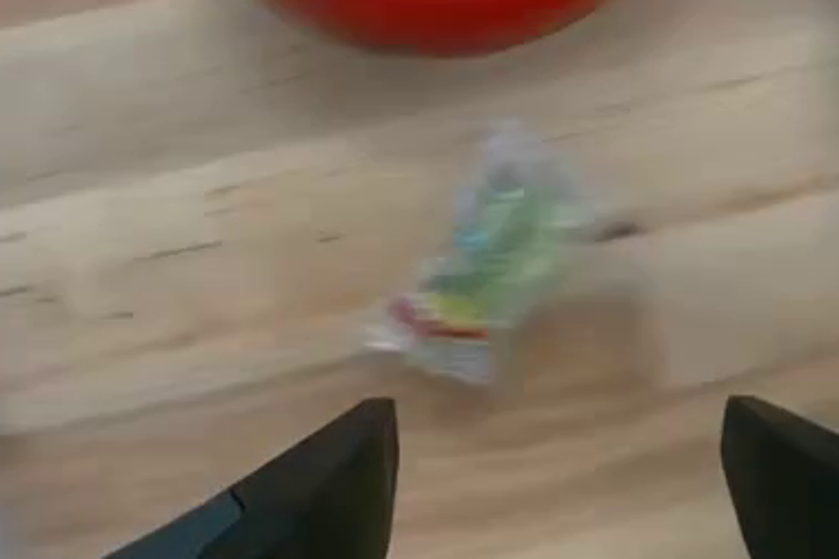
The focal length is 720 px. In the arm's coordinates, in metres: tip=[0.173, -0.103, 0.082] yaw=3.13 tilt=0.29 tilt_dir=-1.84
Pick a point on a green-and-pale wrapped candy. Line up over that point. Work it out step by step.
Green-and-pale wrapped candy: pixel (484, 260)
Where the gripper would land: (511, 345)
Gap right in the image ≈ -0.007 m
Gap up in the image ≈ 0.023 m
Image right, in the arm's axes = (cos(yaw), sin(yaw)) = (cos(3.13), sin(3.13)) = (-1.000, 0.012)
Image up, in the arm's axes = (-sin(yaw), cos(yaw)) = (-0.012, -1.000)
Move = gap right × image right + gap up × image up = -0.007 × (-1.000, 0.012) + 0.023 × (-0.012, -1.000) = (0.007, -0.023) m
New position = tip + move = (0.173, -0.103) + (0.007, -0.023) = (0.180, -0.126) m
Length of the move = √(0.007² + (-0.023)²) = 0.024 m
Lined up to begin with (within 0.02 m)? 0.024 ≥ 0.02, so no
